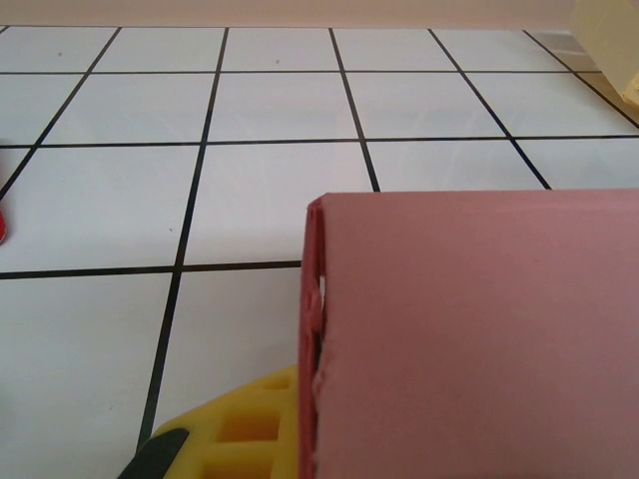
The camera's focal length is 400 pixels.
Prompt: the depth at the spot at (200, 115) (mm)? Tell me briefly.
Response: It's roughly 266 mm from the lens.

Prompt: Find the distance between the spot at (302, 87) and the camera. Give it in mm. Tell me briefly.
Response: Looks like 298 mm.

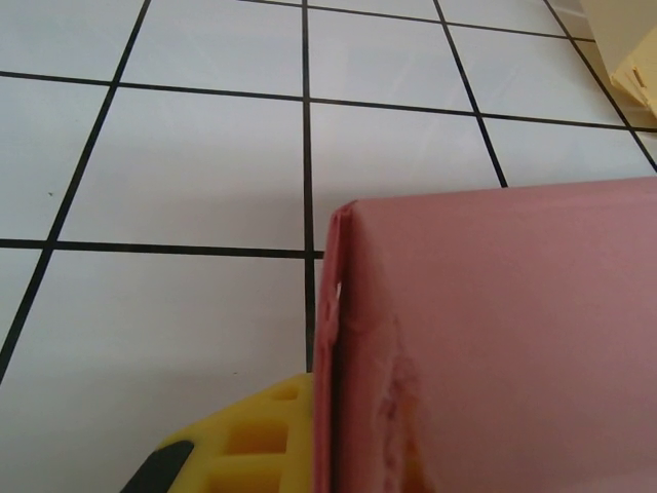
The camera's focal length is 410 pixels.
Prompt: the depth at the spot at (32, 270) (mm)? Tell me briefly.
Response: It's roughly 148 mm from the lens.

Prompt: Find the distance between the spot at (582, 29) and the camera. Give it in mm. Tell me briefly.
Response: Looks like 312 mm.

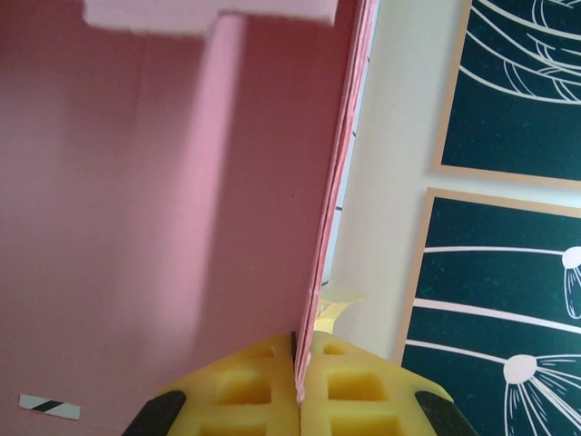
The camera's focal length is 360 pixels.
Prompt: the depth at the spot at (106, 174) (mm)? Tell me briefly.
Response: It's roughly 162 mm from the lens.

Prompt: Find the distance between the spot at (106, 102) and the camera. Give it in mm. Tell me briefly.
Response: Looks like 159 mm.

